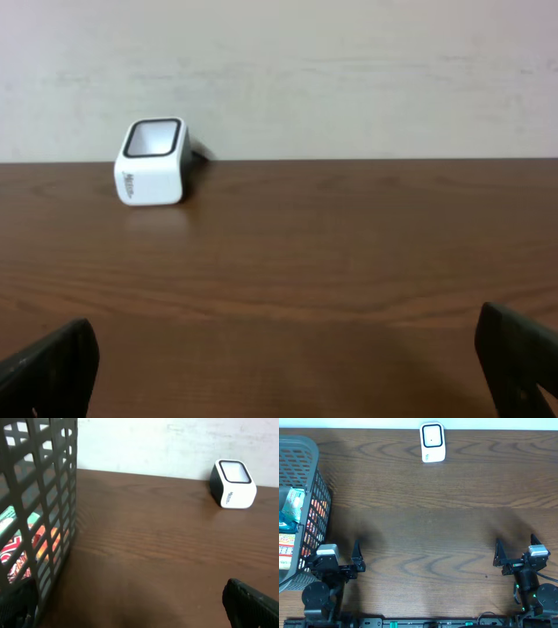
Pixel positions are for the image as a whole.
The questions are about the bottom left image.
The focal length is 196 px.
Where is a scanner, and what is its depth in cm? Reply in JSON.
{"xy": [233, 484], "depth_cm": 47.8}
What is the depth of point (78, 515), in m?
0.45
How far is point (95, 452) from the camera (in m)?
0.60
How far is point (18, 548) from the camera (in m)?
0.15
